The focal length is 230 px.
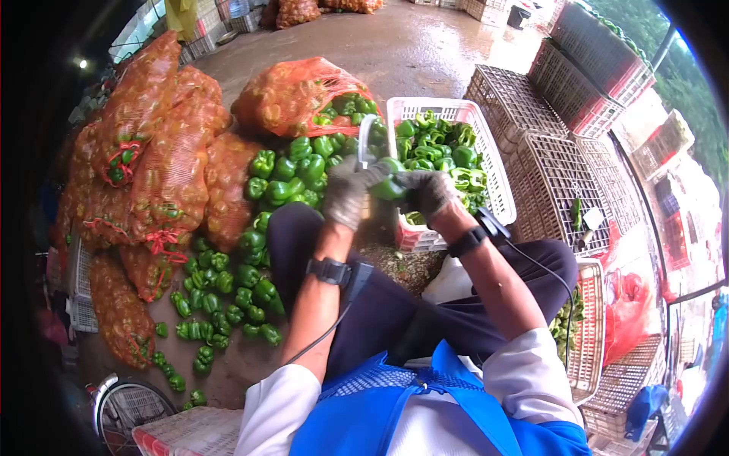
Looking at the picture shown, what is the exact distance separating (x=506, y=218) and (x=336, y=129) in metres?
0.65

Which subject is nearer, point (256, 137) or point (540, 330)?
point (540, 330)

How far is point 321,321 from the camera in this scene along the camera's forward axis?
0.32 meters

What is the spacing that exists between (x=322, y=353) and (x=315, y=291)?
10.8 centimetres

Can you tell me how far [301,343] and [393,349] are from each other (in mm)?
154

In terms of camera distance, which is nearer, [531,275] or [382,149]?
[531,275]

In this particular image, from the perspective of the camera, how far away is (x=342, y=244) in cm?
34.0

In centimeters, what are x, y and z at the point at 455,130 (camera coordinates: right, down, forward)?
(26.8, -39.8, 79.3)

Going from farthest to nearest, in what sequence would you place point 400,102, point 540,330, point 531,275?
point 400,102
point 531,275
point 540,330

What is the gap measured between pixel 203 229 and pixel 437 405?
947 mm

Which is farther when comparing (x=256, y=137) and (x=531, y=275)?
(x=256, y=137)

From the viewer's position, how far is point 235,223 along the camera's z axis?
73.6 cm

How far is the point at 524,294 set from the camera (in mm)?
291

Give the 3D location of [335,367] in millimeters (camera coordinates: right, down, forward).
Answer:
(-92, 243, 375)

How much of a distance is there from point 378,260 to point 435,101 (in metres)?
0.63

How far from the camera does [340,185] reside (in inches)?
12.54

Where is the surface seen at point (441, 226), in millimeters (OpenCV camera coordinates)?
(87, -14, 354)

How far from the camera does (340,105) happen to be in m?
0.83

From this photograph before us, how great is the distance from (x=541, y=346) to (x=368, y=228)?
2.314 ft

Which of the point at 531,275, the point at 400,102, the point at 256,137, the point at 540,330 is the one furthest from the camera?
the point at 256,137

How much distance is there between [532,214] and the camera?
2.510 ft

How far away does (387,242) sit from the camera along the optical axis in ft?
2.87

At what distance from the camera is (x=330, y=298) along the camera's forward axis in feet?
1.11
